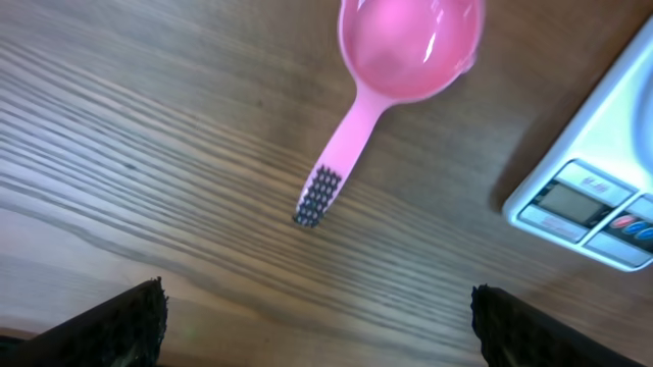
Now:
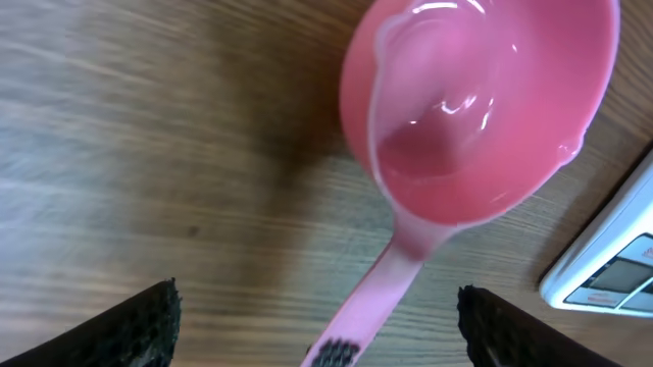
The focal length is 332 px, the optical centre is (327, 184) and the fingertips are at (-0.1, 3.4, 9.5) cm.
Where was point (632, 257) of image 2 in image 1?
[572, 184]
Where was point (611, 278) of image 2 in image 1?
[559, 203]
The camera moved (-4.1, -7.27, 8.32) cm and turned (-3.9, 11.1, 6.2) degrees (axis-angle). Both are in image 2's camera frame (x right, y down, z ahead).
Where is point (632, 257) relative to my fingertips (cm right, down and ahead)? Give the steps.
Match in image 1: (572, 184)
Lens distortion: small
With the camera's turn undone = (572, 184) rotated by (3.9, -11.1, -6.2) degrees = (483, 142)
Parallax in x = 483 - 632 = -149 px
Pixels from centre = 483 - 327 = 156 px
Depth = (focal length * move right - pixels from centre * move ahead) / parallax = (332 * (-4.1) - 156 * 8.32) / (-149) = (-1361.2 - 1297.92) / (-149) = -2659.12 / (-149) = 17.8 cm
Right of the camera: about 16.6 cm
Down from the camera: about 4.0 cm
From the fingertips = (right, down, depth) - fingertips = (16.6, 4.0, 17.8) - (-0.1, 3.4, 9.5) = (16.7, 0.6, 8.3) cm
Would the fingertips close on that exact spot? no
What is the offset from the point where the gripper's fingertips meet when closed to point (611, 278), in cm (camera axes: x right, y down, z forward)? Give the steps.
Match in image 1: (559, 203)
Lens distortion: small
With the camera's turn undone = (559, 203) rotated by (3.9, -11.1, -6.2) degrees = (473, 160)
Parallax in x = 473 - 611 = -138 px
Pixels from centre = 473 - 327 = 146 px
Depth = (focal length * move right - pixels from centre * move ahead) / parallax = (332 * (-4.1) - 146 * 8.32) / (-138) = (-1361.2 - 1214.72) / (-138) = -2575.92 / (-138) = 18.7 cm
Right of the camera: about 16.3 cm
Down from the camera: about 5.4 cm
From the fingertips = (right, down, depth) - fingertips = (16.3, 5.4, 18.7) - (-0.1, 3.4, 9.5) = (16.4, 2.0, 9.2) cm
Would the fingertips close on that exact spot? no
